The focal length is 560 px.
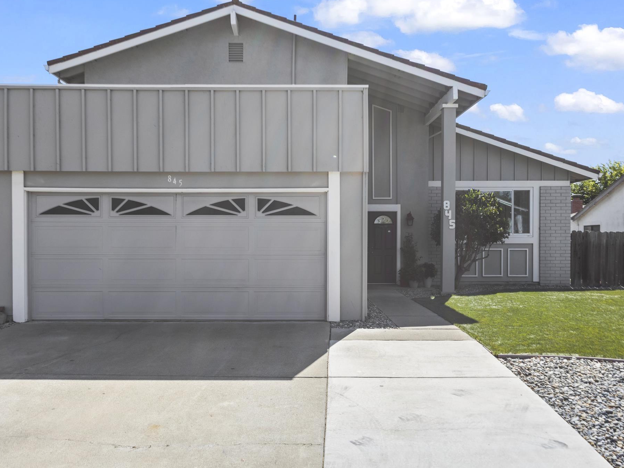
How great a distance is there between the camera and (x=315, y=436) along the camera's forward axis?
14.9ft

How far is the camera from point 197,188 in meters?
9.87

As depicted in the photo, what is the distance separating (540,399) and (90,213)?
311 inches

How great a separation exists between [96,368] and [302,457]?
144 inches

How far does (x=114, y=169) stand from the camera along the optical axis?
32.0 feet

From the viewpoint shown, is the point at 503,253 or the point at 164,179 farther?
the point at 503,253

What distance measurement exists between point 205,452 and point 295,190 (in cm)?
621

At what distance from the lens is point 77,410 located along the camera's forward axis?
17.1ft

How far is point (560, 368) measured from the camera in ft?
21.7

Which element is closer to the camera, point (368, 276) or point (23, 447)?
point (23, 447)

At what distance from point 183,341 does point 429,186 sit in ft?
30.7

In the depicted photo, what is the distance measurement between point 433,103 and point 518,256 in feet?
16.3

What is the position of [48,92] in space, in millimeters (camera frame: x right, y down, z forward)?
(-4553, -2446, 9667)

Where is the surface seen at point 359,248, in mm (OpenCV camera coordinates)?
(843, 266, 9870)

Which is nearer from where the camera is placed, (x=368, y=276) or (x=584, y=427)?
(x=584, y=427)

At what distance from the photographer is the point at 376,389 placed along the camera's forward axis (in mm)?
5816

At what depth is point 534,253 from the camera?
15765 millimetres

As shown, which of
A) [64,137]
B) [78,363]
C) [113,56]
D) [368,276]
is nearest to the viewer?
[78,363]

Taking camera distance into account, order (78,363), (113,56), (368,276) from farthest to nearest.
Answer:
(368,276) > (113,56) > (78,363)

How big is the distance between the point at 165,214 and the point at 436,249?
823cm

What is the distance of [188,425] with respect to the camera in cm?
481

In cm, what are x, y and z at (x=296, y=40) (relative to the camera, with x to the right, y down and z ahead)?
(-35, -425, 1241)

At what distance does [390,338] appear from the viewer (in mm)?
8370
